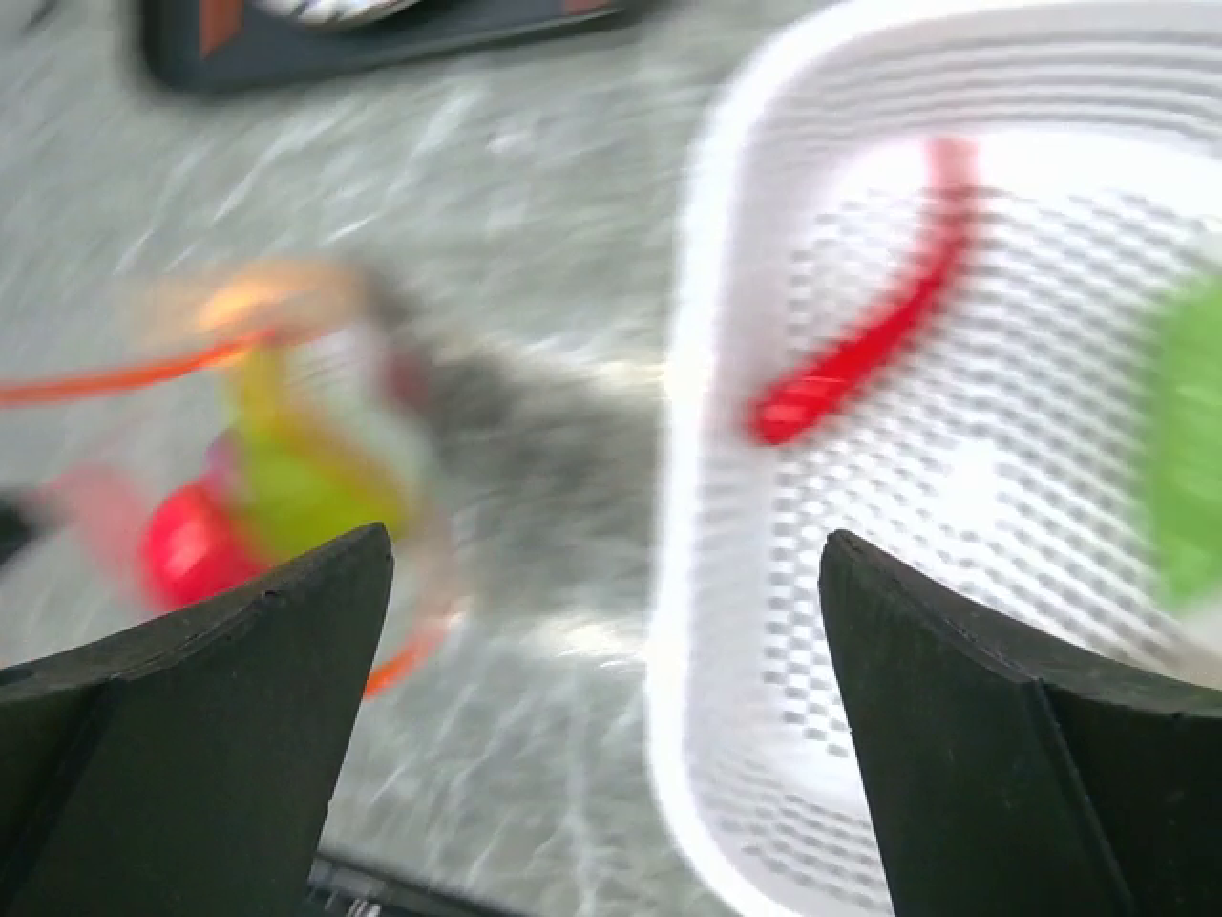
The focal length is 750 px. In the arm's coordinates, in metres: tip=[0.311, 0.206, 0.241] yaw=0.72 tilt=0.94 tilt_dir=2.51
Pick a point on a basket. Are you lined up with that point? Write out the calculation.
Basket: pixel (982, 463)
Going straight down, the gripper lands at: (754, 505)
Offset right in the picture ≈ 0.102 m
Offset up in the picture ≈ 0.019 m
Picture right, in the arm's axes = (cos(yaw), sin(yaw)) = (cos(0.72), sin(0.72)) = (0.752, 0.659)
Picture up, in the arm's axes = (-sin(yaw), cos(yaw)) = (-0.659, 0.752)
Move = offset right × picture right + offset up × picture up = 0.102 × (0.752, 0.659) + 0.019 × (-0.659, 0.752) = (0.064, 0.082) m
Target = tip + move = (0.311, 0.206) + (0.064, 0.082) = (0.375, 0.288) m
Length of the move = √(0.064² + 0.082²) = 0.104 m
Lined up (within 0.02 m)? 0.104 ≥ 0.02, so no
